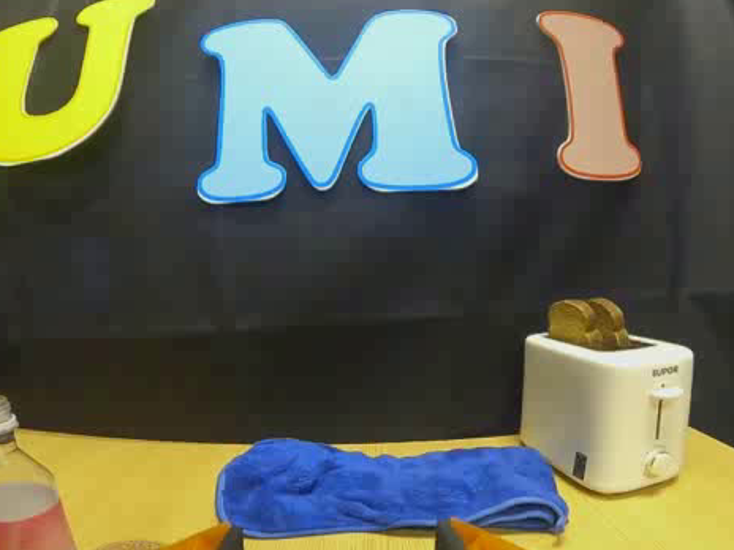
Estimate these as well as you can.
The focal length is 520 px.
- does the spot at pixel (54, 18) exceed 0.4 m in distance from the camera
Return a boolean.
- true
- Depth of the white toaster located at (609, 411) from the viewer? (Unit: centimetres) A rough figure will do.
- 45 cm
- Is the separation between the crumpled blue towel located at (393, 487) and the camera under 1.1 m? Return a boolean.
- true
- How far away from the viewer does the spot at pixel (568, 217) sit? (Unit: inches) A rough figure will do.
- 29 in
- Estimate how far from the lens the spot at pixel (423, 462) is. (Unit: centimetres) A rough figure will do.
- 54 cm
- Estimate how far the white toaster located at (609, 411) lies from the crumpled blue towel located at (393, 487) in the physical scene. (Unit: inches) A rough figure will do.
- 9 in
